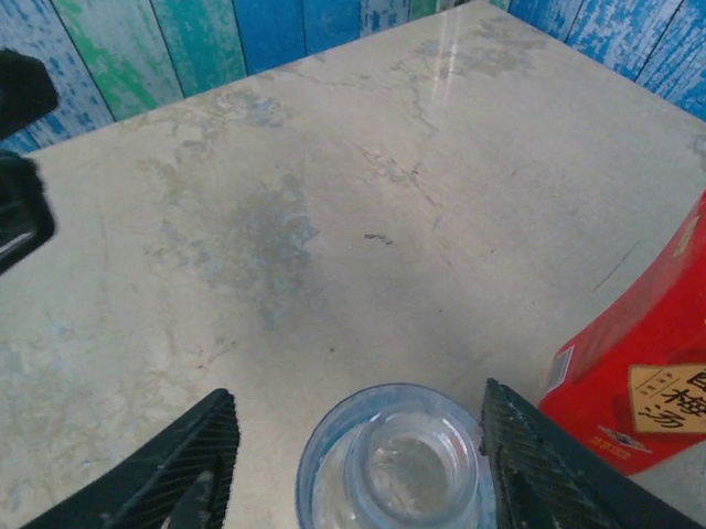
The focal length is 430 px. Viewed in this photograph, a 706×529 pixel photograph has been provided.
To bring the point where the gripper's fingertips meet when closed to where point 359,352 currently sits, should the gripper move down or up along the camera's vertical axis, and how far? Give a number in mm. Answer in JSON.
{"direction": "down", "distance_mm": 24}

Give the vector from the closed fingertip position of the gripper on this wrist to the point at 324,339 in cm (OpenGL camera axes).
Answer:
(-2.0, -1.8, -18.3)

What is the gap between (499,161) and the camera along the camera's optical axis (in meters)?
0.374

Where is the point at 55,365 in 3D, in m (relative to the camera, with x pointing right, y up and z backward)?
(-0.189, -0.066, -0.272)

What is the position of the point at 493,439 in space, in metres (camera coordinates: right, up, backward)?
(0.029, -0.036, -0.088)

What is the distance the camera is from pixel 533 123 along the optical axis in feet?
1.321

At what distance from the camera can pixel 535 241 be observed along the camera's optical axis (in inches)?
12.66

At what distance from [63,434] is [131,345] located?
0.061 meters

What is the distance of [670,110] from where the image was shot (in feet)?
1.347

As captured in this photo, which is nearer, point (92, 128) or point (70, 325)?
point (70, 325)

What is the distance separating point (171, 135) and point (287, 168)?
123mm

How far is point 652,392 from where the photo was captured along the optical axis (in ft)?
0.543

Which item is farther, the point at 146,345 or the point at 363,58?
the point at 363,58

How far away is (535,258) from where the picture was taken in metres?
0.313

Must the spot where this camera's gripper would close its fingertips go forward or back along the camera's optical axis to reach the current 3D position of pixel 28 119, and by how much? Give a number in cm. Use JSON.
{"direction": "forward", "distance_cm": 4.0}

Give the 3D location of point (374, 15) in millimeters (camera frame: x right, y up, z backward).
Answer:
(28, 325, -567)

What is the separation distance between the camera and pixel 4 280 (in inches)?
12.23

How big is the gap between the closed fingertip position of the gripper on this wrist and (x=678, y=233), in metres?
0.138

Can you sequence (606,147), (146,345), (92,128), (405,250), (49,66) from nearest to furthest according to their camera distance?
1. (146,345)
2. (405,250)
3. (606,147)
4. (49,66)
5. (92,128)

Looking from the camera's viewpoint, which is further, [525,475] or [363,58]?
[363,58]

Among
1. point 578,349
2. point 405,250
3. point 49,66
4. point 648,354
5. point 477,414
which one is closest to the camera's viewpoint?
point 648,354

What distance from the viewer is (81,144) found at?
0.397 meters

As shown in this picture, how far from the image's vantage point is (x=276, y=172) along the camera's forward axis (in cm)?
37.1

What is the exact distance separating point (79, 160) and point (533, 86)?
1.446 feet

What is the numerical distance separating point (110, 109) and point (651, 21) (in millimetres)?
565

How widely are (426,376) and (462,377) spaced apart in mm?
22
